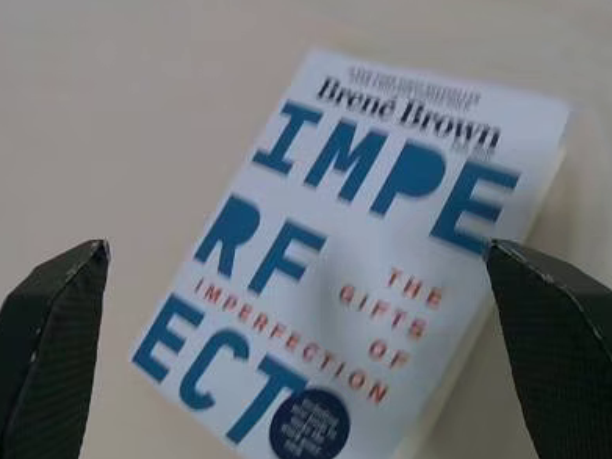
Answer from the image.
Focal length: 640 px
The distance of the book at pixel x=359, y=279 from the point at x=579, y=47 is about seventeen centimetres.
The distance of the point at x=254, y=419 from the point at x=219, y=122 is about eighteen centimetres.
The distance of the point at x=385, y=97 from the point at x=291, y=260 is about ten centimetres.
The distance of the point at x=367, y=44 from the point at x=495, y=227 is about fifteen centimetres.
